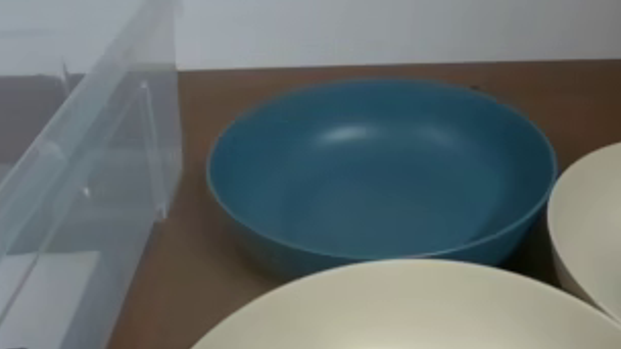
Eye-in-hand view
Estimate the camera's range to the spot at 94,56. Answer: approx. 45.3 cm
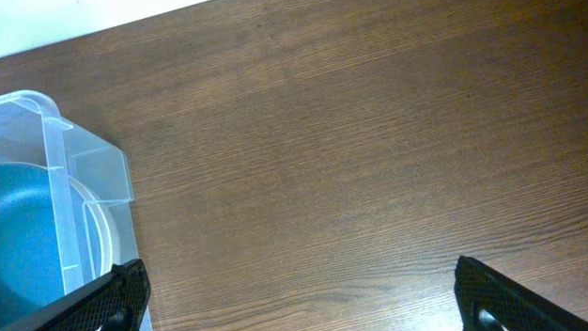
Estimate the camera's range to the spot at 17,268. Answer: approx. 33.8 cm
